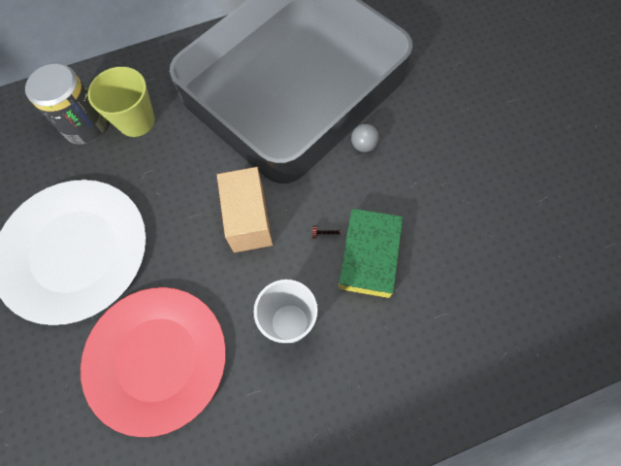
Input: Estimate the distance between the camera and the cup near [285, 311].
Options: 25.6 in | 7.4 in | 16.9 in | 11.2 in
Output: 25.6 in
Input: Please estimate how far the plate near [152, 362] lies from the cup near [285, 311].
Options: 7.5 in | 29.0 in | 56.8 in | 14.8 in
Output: 7.5 in
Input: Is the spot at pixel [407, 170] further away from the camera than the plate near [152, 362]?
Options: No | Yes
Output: Yes
